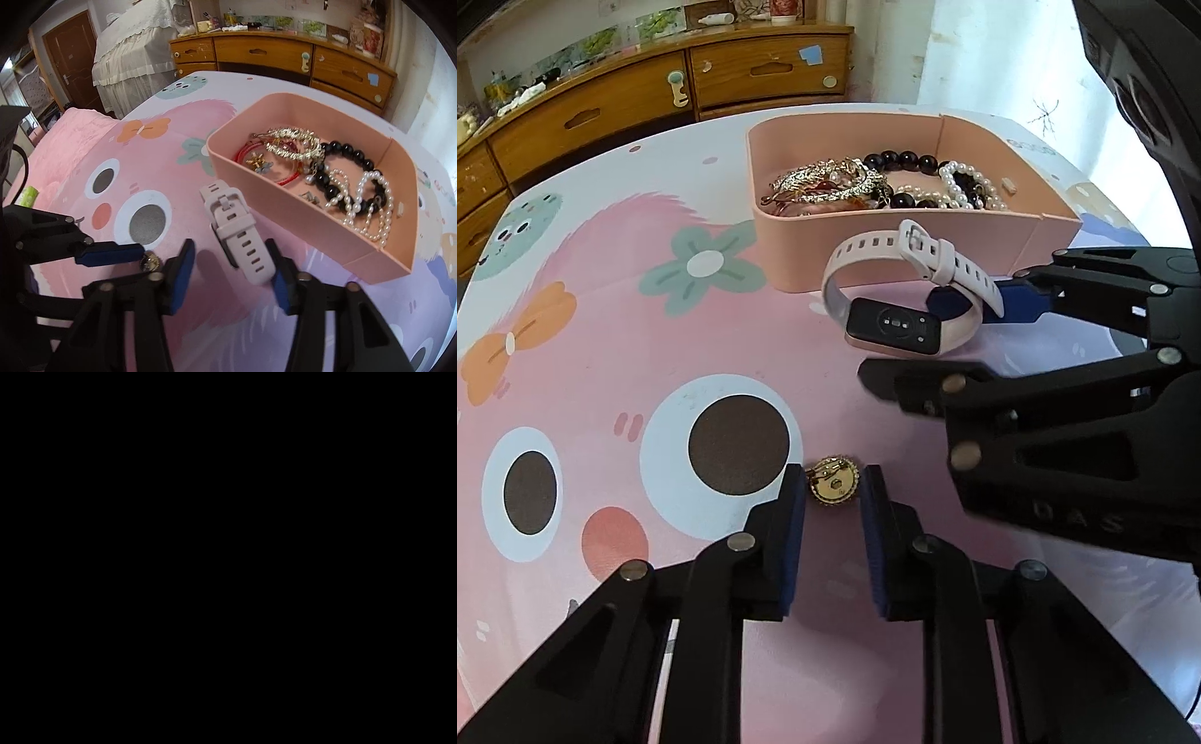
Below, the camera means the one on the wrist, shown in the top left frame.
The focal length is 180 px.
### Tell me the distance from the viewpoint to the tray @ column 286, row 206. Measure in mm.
108 millimetres

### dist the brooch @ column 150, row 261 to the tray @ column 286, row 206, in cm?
11.4 centimetres

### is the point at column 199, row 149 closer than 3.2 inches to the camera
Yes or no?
No

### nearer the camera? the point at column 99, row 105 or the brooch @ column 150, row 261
The brooch @ column 150, row 261

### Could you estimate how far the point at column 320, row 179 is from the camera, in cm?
13.9 centimetres

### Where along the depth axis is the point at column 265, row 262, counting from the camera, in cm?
8.2 centimetres

